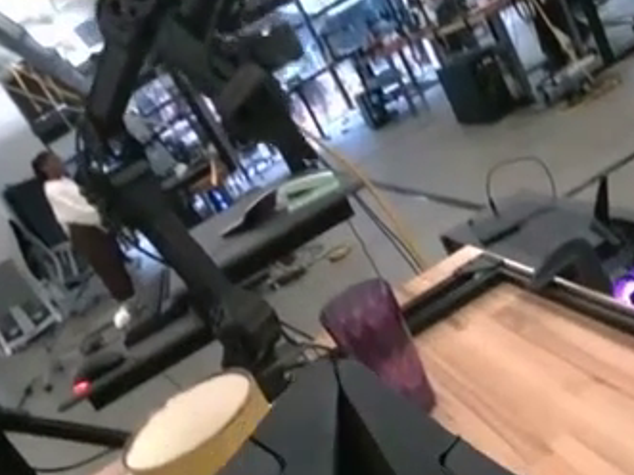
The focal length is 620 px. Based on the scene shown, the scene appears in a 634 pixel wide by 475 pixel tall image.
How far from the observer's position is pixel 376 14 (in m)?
5.372

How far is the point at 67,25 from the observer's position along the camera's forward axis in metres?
4.662

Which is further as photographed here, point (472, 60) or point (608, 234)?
point (472, 60)

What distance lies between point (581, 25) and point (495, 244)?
3.894 metres

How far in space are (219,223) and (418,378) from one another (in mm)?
847

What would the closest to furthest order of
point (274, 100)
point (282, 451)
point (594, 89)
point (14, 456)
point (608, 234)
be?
point (282, 451), point (274, 100), point (14, 456), point (608, 234), point (594, 89)

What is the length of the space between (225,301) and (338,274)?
2819mm

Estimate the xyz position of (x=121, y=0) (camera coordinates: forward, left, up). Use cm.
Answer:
(65.4, 20.6, 24.7)

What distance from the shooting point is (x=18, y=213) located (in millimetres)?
5078

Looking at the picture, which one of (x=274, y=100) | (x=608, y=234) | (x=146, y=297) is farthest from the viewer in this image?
(x=146, y=297)

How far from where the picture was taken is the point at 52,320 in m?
4.904

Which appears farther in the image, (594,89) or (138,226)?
(594,89)

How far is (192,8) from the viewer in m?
0.631

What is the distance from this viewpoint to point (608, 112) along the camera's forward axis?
407.9 cm

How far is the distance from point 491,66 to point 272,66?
4.609 metres

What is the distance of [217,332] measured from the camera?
846 millimetres

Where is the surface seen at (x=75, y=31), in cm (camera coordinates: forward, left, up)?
(468.5, 183.0, 155.0)

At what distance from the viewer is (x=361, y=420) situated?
81mm

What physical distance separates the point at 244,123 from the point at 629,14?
556.0 cm

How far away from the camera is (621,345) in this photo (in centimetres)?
67.0

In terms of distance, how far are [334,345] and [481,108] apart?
4.385 metres

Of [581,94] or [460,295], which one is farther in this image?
[581,94]

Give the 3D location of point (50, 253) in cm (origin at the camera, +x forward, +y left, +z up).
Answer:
(511.1, 225.0, -13.9)
